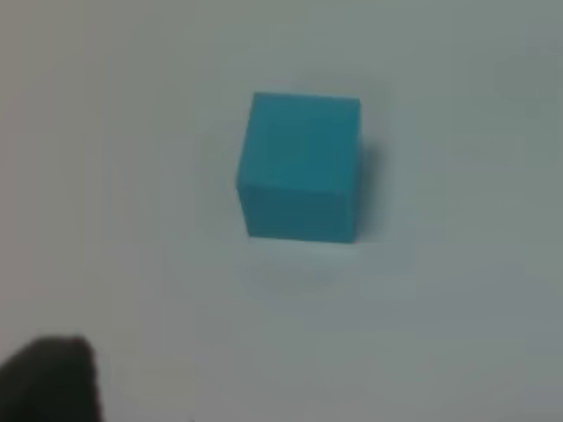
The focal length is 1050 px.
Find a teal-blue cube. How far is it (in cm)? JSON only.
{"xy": [298, 162], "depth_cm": 37.5}
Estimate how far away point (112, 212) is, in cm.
39.8
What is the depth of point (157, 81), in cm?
43.7
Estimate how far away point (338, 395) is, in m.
0.36
